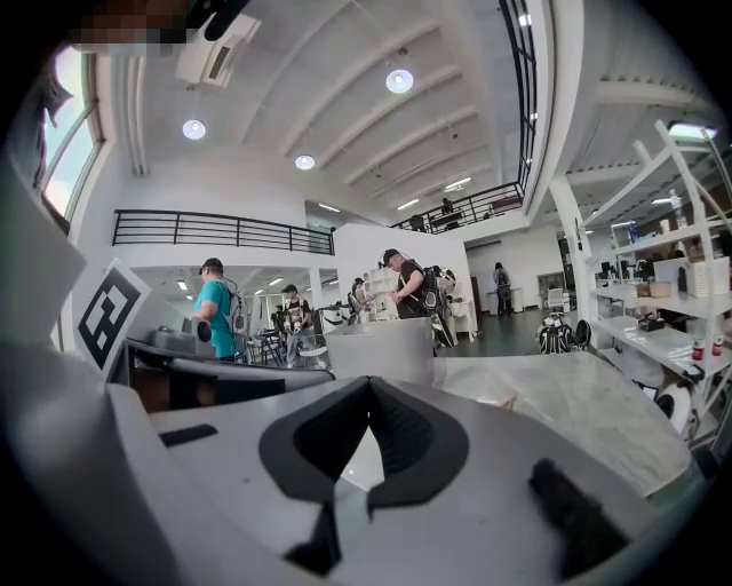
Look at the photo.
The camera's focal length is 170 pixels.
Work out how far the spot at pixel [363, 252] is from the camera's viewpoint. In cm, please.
Approximately 490.2 centimeters
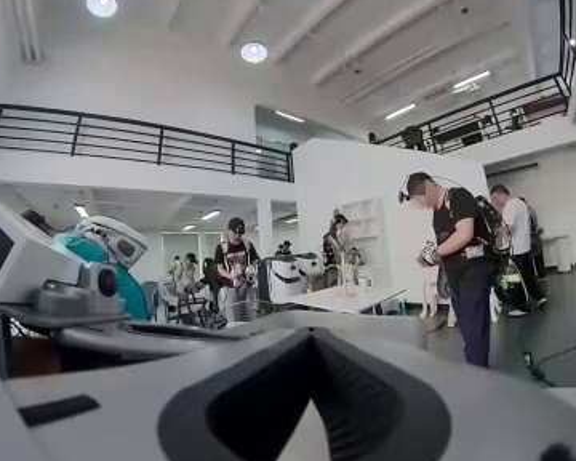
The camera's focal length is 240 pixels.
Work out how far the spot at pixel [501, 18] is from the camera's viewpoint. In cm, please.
Approximately 315.9 centimeters
